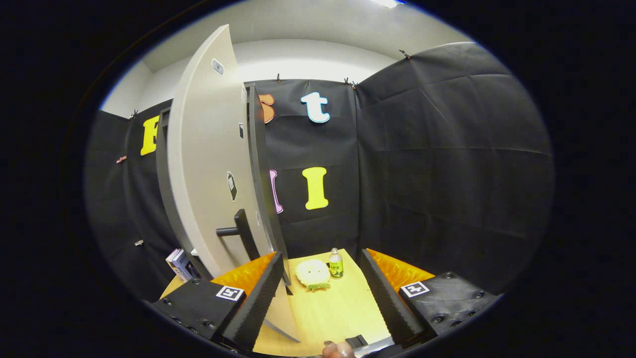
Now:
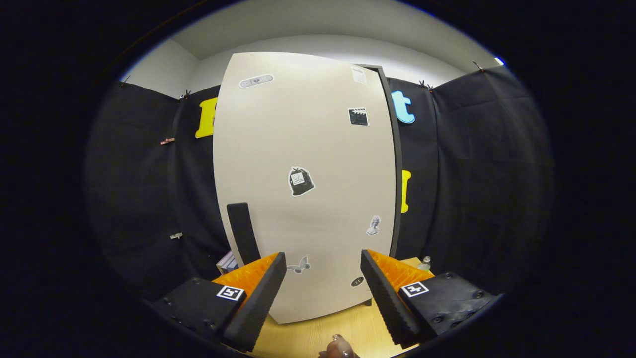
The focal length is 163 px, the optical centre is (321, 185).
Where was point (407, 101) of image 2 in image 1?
[323, 101]
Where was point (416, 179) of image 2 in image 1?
[333, 174]
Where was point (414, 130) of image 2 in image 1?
[329, 128]
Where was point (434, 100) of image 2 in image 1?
[356, 95]
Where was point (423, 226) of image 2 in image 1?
[350, 219]
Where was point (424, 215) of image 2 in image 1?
[349, 208]
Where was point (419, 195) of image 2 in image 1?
[340, 189]
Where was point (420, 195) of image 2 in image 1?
[341, 189]
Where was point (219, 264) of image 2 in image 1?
[167, 259]
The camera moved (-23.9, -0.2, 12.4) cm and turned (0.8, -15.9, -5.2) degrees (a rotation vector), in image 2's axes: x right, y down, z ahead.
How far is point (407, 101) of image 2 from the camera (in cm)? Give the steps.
In image 1: (323, 101)
Lens distortion: too large to triangulate
Estimated depth ≈ 89.3 cm
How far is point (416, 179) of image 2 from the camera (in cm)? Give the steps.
In image 1: (333, 174)
Lens distortion: too large to triangulate
Estimated depth ≈ 98.1 cm
